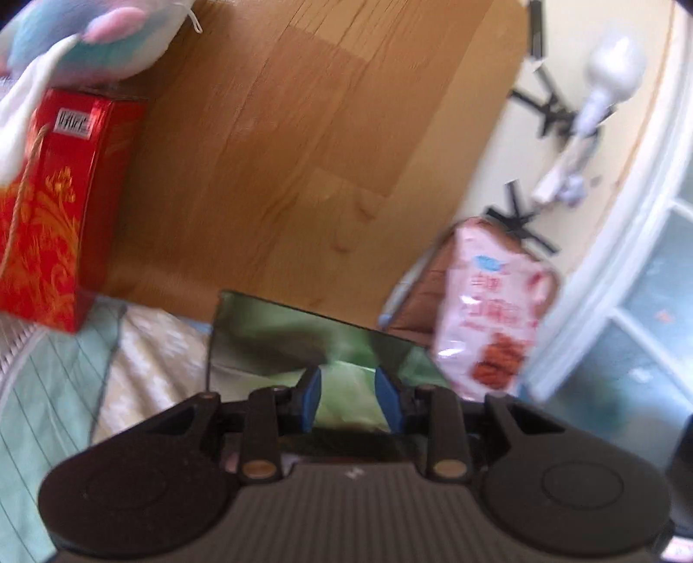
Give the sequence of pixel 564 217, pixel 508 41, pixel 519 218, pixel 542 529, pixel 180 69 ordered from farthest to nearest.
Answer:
pixel 564 217 → pixel 519 218 → pixel 508 41 → pixel 180 69 → pixel 542 529

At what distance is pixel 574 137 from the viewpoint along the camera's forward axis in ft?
0.96

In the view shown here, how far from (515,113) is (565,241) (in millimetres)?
294

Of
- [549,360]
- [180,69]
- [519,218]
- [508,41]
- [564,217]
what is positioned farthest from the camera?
[549,360]

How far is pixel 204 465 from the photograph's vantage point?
56mm

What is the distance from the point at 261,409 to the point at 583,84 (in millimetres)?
604

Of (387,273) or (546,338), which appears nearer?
(387,273)

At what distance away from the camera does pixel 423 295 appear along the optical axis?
0.44 meters

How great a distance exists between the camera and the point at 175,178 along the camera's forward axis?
26.6cm

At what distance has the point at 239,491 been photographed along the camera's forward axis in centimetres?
5.1

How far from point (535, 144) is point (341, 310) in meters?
0.38

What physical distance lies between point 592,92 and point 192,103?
0.45 m

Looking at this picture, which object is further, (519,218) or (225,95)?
(519,218)

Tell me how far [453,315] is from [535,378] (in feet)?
1.27

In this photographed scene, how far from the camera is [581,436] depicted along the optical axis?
60 mm

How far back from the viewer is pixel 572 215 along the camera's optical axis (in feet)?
1.59

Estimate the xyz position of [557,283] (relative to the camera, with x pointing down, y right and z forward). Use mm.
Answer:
(-29, 408, 558)

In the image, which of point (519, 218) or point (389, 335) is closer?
point (389, 335)

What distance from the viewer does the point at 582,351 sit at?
1.746 feet

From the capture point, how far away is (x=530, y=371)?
63.6 centimetres

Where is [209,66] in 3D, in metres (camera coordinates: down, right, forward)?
(-0.211, -0.132, 0.216)

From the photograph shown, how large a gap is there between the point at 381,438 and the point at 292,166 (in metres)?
0.26

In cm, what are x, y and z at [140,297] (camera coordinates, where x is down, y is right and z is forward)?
(0.0, -24.0, 30.4)
